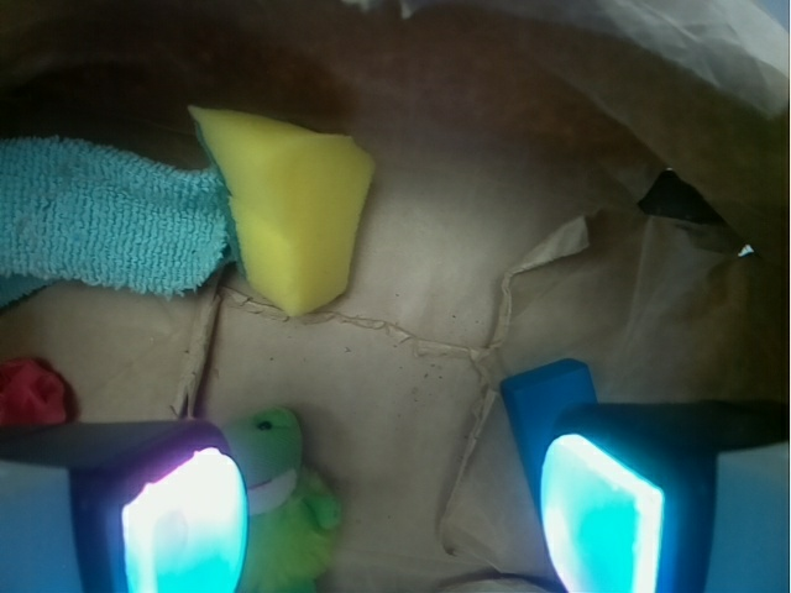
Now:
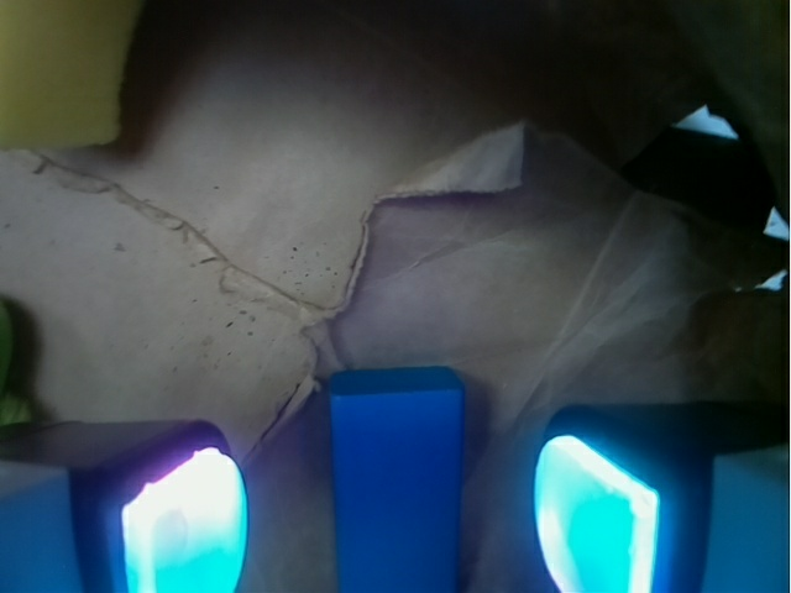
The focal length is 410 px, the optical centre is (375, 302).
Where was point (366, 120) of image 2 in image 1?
[474, 227]
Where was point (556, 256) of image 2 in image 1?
[614, 269]
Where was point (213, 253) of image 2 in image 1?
[407, 335]
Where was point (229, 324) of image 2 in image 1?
[425, 375]
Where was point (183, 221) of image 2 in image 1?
[384, 321]
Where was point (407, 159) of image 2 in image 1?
[505, 242]
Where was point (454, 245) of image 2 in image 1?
[550, 283]
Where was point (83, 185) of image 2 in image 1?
[316, 319]
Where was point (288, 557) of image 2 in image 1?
[505, 517]
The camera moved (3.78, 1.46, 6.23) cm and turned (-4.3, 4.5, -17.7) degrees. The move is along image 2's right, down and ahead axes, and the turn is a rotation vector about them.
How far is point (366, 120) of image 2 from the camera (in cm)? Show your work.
In image 1: (474, 227)
Lens distortion: small
Corrected for the turn = (474, 227) rotated by (4.3, -4.5, 17.7) degrees = (465, 226)
Parallax in y = 226 - 120 = 106 px
Pixels from centre = 226 - 302 = -76 px
Depth = (focal length × move down - pixels from centre × move ahead) / parallax = (410 × 1.46 - (-76) × 6.23) / 106 = (598.6 - (-473.48)) / 106 = 1072.08 / 106 = 10.1 cm
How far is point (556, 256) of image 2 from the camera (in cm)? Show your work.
In image 1: (614, 269)
Lens distortion: small
Corrected for the turn = (614, 269) rotated by (4.3, -4.5, 17.7) degrees = (577, 307)
Parallax in y = 307 - 256 = 51 px
Pixels from centre = 307 - 302 = 5 px
Depth = (focal length × move down - pixels from centre × move ahead) / parallax = (410 × 1.46 - 5 × 6.23) / 51 = (598.6 - 31.15) / 51 = 567.45 / 51 = 11.1 cm
